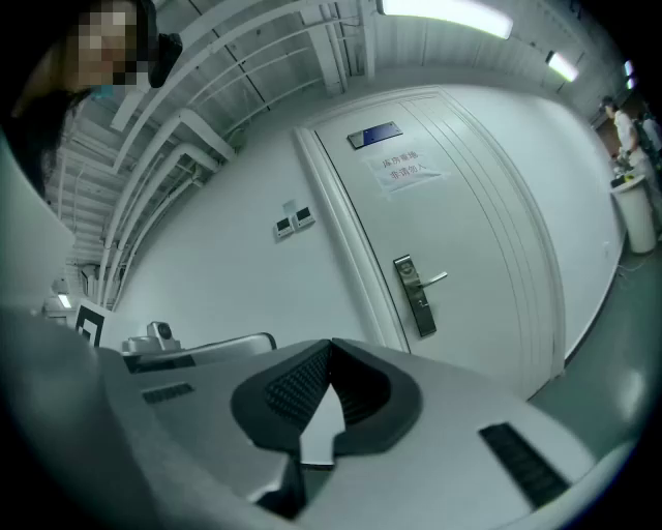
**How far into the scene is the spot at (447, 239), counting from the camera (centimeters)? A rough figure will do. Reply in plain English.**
From the lens, the spot at (447, 239) is about 56 centimetres away.

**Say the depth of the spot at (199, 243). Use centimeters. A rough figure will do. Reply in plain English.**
The spot at (199, 243) has a depth from the camera of 88 centimetres.

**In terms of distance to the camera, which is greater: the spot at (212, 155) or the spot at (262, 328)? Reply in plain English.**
Measured from the camera, the farther of the spot at (212, 155) and the spot at (262, 328) is the spot at (212, 155).

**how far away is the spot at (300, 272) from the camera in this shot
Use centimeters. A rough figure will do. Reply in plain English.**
The distance between the camera and the spot at (300, 272) comes out to 68 centimetres.

